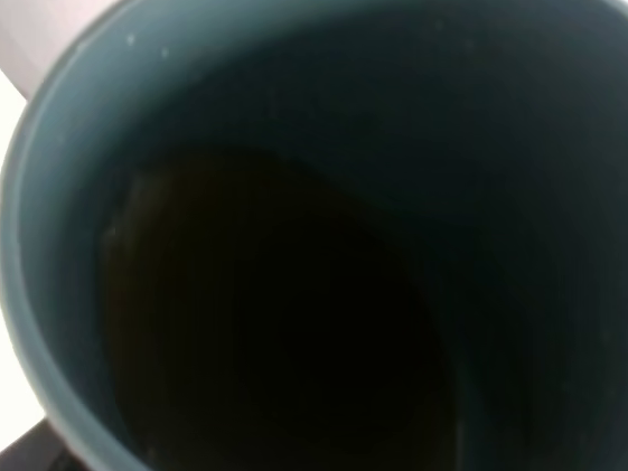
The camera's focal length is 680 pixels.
<question>How far from the camera would you say point (394, 29) is (cm)? Answer in a sentence.</question>
<answer>That's 10.3 centimeters.</answer>
<question>Distance of point (331, 40) relative to point (455, 91) (cm)? Tell me briefly.</question>
<answer>Close to 2.3 centimeters.</answer>
<question>Estimate depth: point (600, 179). (Unit: cm) Tell me briefly.</question>
<answer>10.3 centimeters from the camera.</answer>
<question>please estimate depth for point (469, 48)
(Unit: cm) Answer in a sentence.</question>
<answer>Its depth is about 10.3 centimeters.</answer>
<question>What's the distance from my viewpoint to point (498, 85) (cm)? Tell me briefly.</question>
<answer>About 10.7 centimeters.</answer>
<question>So how far away from us is point (455, 91) in this picture (cm)? Answer in a sentence.</question>
<answer>Point (455, 91) sits about 11.3 centimeters away.</answer>
